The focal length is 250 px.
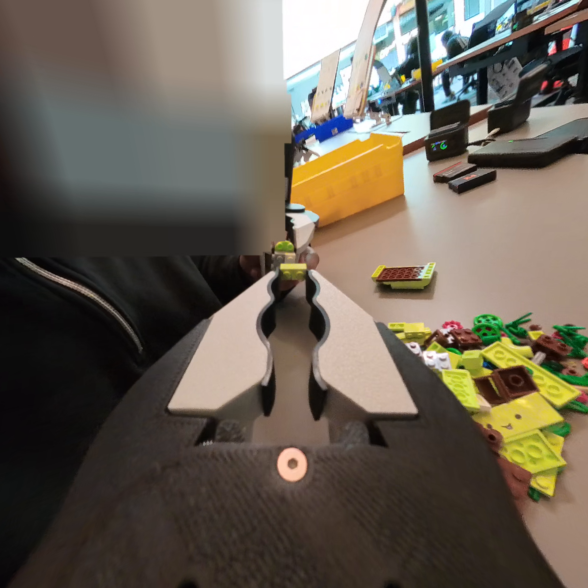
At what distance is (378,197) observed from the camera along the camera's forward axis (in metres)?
0.488

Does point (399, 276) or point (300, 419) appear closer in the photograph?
point (300, 419)

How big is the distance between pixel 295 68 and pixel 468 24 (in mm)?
3019

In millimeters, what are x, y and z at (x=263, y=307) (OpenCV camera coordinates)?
(-12, 6, 100)

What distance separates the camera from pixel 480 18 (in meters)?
4.365

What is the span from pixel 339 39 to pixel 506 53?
14.265ft

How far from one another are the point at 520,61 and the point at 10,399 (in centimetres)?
409.6

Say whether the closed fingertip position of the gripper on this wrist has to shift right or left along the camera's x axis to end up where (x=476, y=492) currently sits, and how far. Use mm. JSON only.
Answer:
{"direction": "right", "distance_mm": 37}

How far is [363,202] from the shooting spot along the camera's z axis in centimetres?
49.3

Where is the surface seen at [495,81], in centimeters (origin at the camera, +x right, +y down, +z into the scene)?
(202.8, -213.6, 248.5)

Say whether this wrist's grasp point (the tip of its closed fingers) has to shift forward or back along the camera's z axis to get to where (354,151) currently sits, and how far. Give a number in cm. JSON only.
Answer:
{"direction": "forward", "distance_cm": 46.3}

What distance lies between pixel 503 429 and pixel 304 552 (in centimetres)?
15.7

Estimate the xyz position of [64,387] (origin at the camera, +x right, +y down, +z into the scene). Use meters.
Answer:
(-0.152, 0.062, 0.163)

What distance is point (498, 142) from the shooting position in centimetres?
44.3

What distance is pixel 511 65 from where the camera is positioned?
2417 millimetres

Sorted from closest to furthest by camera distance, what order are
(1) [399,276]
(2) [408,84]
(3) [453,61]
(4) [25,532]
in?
(4) [25,532] → (1) [399,276] → (3) [453,61] → (2) [408,84]

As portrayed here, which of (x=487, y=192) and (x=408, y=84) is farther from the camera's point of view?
(x=408, y=84)

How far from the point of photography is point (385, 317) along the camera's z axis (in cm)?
25.8

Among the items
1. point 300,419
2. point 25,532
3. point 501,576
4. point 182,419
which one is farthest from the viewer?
point 300,419

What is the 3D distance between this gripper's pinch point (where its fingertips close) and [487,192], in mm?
384

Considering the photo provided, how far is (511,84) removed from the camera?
248.6 cm

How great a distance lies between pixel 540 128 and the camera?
469 mm

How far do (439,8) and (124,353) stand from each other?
7.028 meters

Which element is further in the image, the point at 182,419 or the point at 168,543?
the point at 182,419

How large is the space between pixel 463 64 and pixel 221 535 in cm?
349.0

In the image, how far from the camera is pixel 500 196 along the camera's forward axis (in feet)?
1.138

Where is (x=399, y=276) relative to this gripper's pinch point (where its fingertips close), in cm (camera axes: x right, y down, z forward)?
(11.8, -0.5, 12.4)
